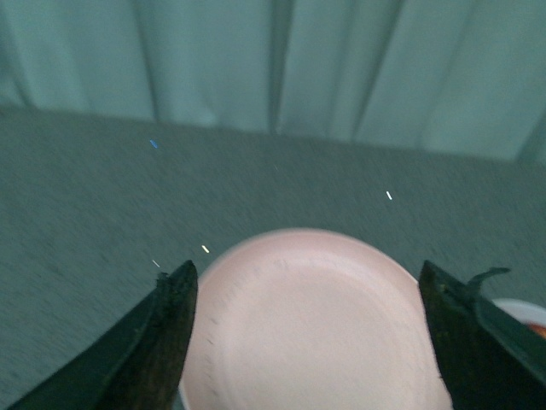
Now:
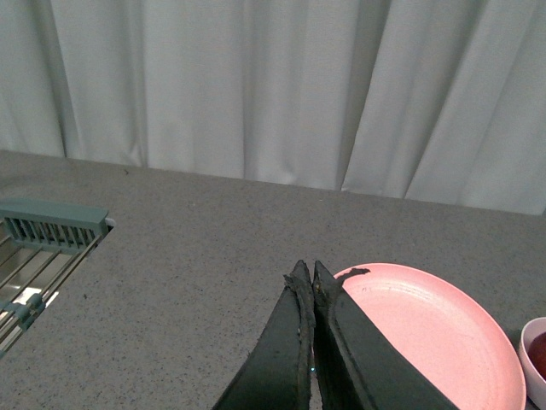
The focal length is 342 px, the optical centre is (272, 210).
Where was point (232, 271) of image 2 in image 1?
[109, 244]
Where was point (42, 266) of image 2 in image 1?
out of view
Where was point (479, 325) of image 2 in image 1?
[418, 312]
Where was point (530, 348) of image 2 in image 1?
hidden
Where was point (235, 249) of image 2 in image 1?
[119, 214]
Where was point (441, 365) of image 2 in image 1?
[363, 369]
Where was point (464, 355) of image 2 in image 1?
[395, 353]
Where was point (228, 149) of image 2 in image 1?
[128, 81]
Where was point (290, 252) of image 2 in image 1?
[193, 215]
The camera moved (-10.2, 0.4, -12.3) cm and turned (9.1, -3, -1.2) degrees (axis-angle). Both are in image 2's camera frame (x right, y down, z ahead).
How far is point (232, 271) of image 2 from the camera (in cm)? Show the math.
In image 1: (109, 244)
Lens distortion: small
Without the rotation = (109, 244) rotated by (-9.1, 3, 1.2) degrees = (125, 295)
Shift in x = 125 - 232 = -107 px
Pixels from centre = 125 - 272 = -147 px
Depth = (focal length * move right - pixels from centre * move ahead) / shift = (342 * (-10.2) - (-147) * (-12.3)) / (-107) = (-3488.4 - 1808.1) / (-107) = -5296.5 / (-107) = 49.5 cm
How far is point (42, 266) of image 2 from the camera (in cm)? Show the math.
In image 1: out of view, so can't triangulate
Estimated depth: about 56.0 cm
